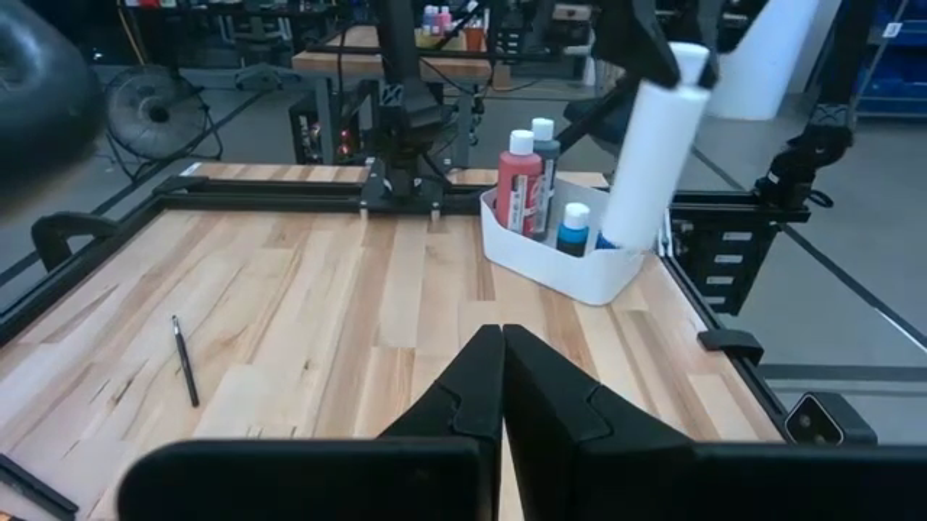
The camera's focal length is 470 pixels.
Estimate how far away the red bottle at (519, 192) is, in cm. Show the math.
Physical size: about 12.1 cm
Edge pixels: (516, 232), (524, 130)
Size in the image = sqrt((524 - 516)^2 + (232 - 130)^2) = 102 px
Distance from the camera = focal length * physical size / size in the image = 470 * 12.1 / 102 = 55.8 cm
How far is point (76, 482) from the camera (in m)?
0.342
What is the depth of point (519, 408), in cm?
8.6
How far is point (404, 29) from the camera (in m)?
0.605
